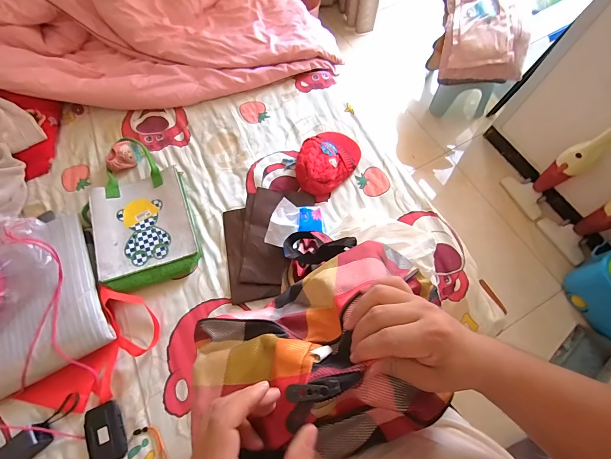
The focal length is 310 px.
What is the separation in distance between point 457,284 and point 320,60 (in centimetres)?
86.7

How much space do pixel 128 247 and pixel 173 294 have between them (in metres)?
0.176

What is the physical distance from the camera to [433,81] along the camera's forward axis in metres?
1.721

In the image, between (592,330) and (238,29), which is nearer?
(238,29)

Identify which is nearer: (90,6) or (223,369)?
(223,369)

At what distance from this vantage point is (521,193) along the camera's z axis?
4.798 ft

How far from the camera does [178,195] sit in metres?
0.888

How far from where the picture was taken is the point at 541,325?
50.96 inches

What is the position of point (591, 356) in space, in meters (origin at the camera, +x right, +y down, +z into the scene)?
(1.092, 0.482, 1.189)

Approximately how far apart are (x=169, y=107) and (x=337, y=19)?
146.1 cm

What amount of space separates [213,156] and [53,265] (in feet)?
1.645

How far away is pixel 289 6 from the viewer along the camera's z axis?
45.85 inches

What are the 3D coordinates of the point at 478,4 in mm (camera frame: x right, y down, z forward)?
(725, -943, 1309)

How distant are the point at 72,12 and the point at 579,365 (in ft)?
7.184

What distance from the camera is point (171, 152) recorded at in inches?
38.99

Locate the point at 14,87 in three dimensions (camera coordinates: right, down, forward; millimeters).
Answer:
(-908, -444, 973)

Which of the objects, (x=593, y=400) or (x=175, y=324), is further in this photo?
(x=175, y=324)

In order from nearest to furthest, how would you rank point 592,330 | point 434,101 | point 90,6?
1. point 90,6
2. point 592,330
3. point 434,101

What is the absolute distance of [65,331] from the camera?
0.726m

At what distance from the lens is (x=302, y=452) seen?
211 mm

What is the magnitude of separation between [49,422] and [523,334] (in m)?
1.625

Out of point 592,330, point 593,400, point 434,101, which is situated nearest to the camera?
point 593,400

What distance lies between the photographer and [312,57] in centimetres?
108.8
